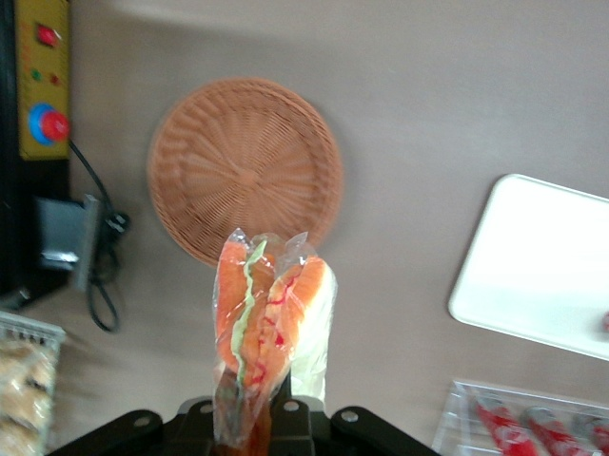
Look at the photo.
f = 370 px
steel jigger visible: No.
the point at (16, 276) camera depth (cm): 53.1
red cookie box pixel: Not in this picture.
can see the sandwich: Yes.
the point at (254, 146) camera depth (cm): 58.4
